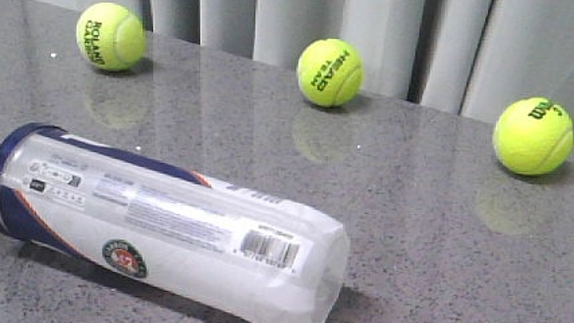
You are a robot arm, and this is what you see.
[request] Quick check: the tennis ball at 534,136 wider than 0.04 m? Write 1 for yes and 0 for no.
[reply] 1
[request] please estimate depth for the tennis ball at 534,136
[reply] 566 mm
